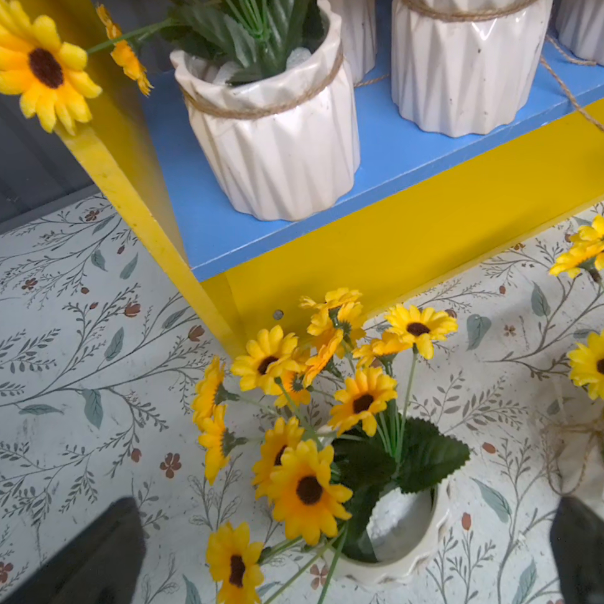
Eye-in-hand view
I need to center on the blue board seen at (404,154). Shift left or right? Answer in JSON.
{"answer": "right"}

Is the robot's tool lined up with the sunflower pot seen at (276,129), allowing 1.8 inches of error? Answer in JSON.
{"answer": false}

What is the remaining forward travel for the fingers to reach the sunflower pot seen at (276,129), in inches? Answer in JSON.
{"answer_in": 5.6}

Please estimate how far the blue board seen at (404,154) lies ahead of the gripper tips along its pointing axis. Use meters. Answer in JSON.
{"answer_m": 0.206}

